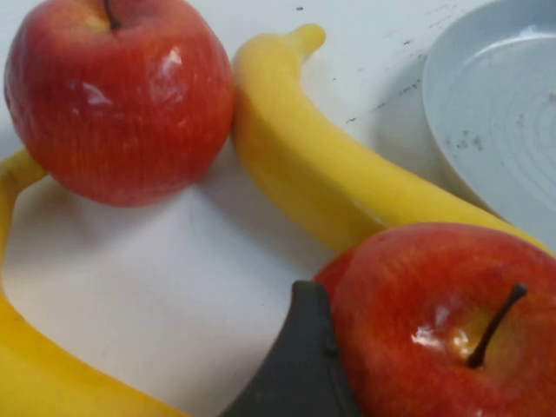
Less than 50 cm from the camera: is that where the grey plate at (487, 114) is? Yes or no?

Yes.

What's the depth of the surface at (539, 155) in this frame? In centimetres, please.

22.7 cm.

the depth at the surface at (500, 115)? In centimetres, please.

24.1 cm.

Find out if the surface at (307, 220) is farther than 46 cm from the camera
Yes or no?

No.

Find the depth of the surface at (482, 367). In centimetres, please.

10.8 cm.

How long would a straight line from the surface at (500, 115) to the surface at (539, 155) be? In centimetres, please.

2.6 cm.

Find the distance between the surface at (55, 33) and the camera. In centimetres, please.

16.8 cm.

